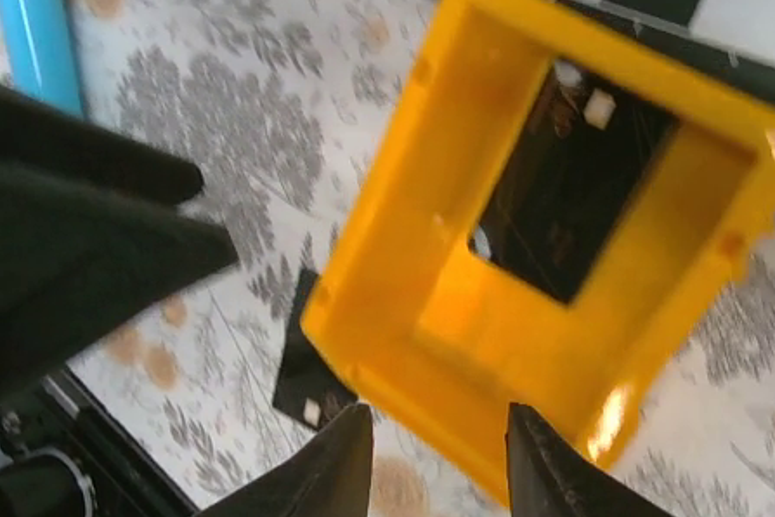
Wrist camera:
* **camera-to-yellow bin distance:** 32.2 centimetres
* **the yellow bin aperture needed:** 11.8 centimetres
